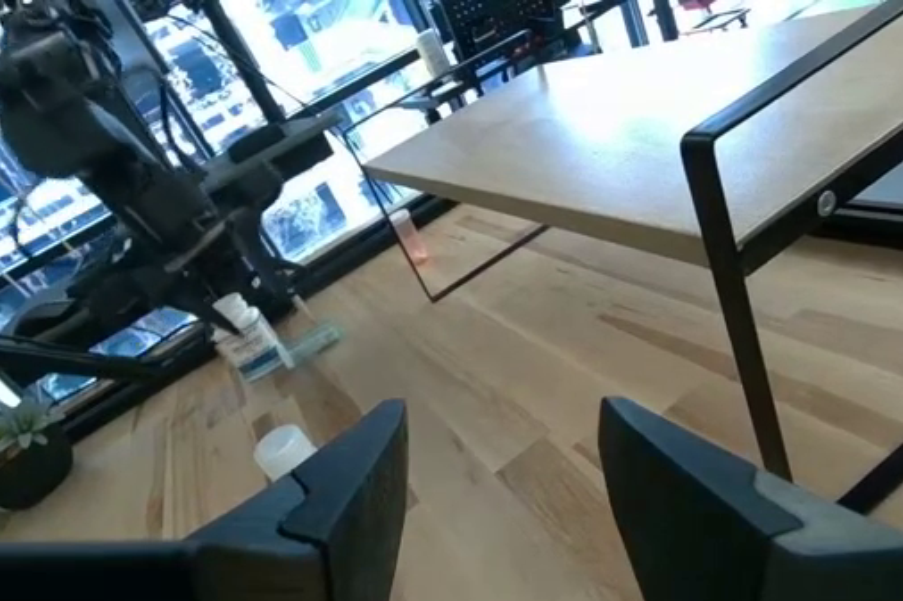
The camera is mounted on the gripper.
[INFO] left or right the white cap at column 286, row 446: Left
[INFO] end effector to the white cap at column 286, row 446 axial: 21 cm
